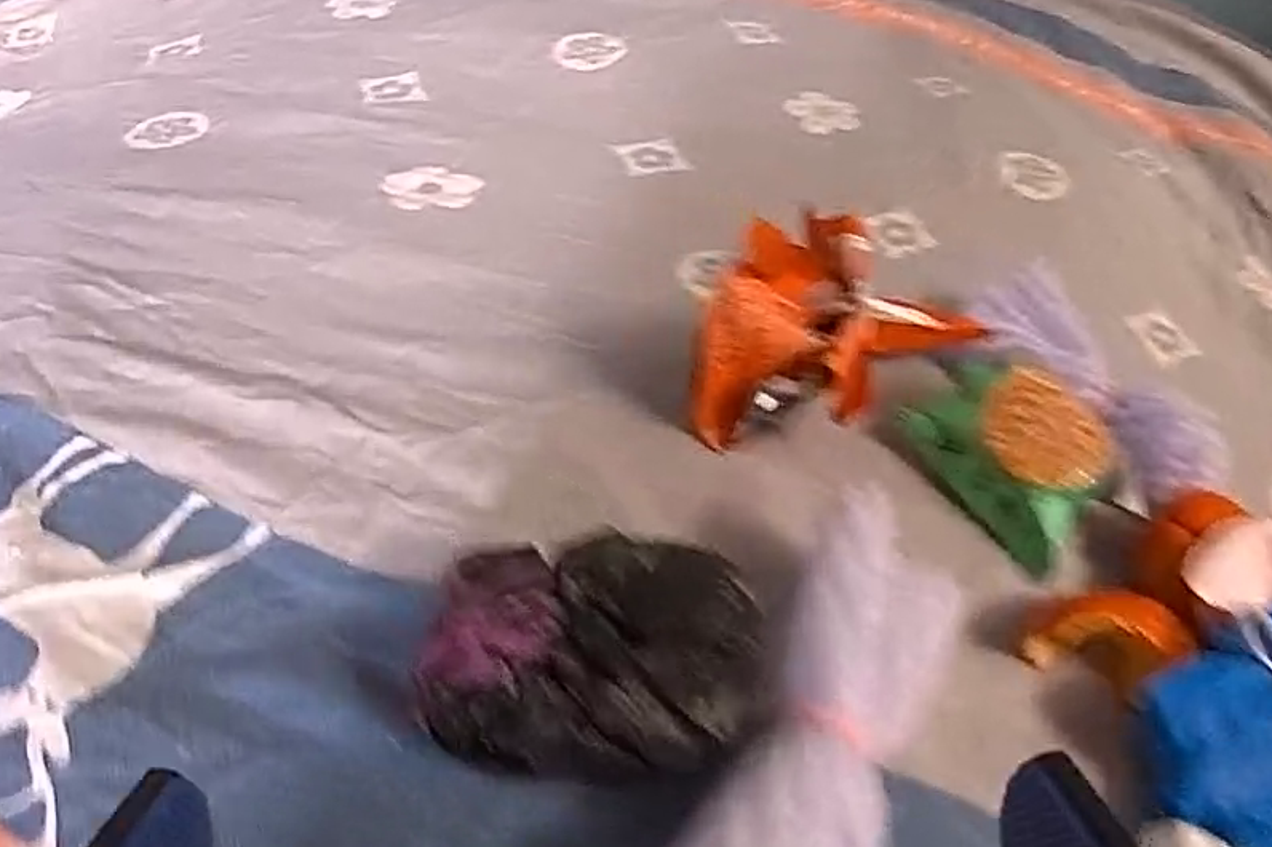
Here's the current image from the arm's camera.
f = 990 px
From this vantage point, how far off is the lilac tied bag at 812,790?
(A) 20.9 cm
(B) 4.8 cm
(C) 10.1 cm
(D) 43.4 cm

A

Which is nearer in depth, the bed at 317,179 or the blue bag at 1232,732?
(A) the blue bag
(B) the bed

A

What's the dark crumpled bag at 587,651's width?
(A) 17.3 cm
(B) 3.7 cm
(C) 1.7 cm
(D) 8.0 cm

D

I need to know which of the green packet at 1020,449 and the dark crumpled bag at 587,651 is farther from the camera.
(A) the green packet
(B) the dark crumpled bag

A

Compute the norm of the vector from the blue bag at 1232,732 to the green packet at 1020,449.
(A) 8.1 cm
(B) 12.2 cm

B

Between the orange snack wrapper at 795,341 and the lilac tied bag at 812,790, what's the distance?
(A) 17.0 cm
(B) 26.1 cm
(C) 11.1 cm
(D) 7.2 cm

A

